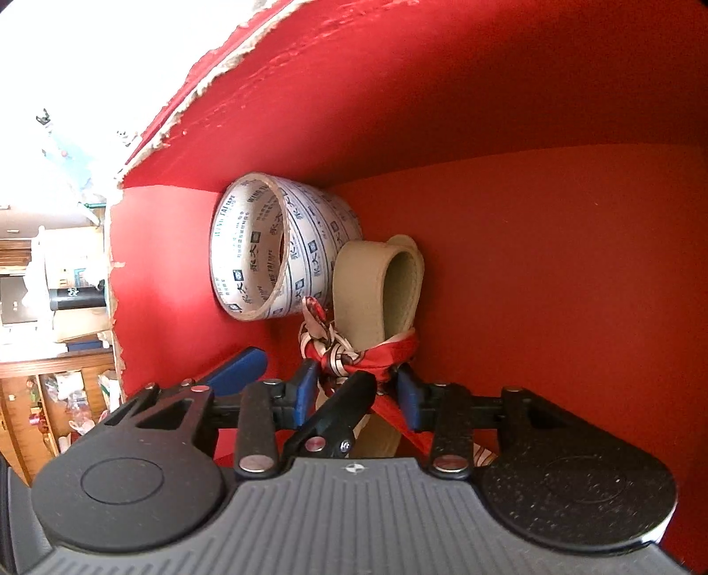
Looking through the camera, the spot at pixel (469, 189) is about 15 cm away.
The depth at the spot at pixel (367, 195) is 18 cm.
The spot at pixel (585, 200) appears at a camera distance of 11 cm.
The spot at pixel (575, 424) lies at roughly 6 cm from the camera.
The camera is separated from the spot at pixel (330, 373) by 13 cm.
The distance from the camera to the spot at pixel (441, 162) is 15 cm.
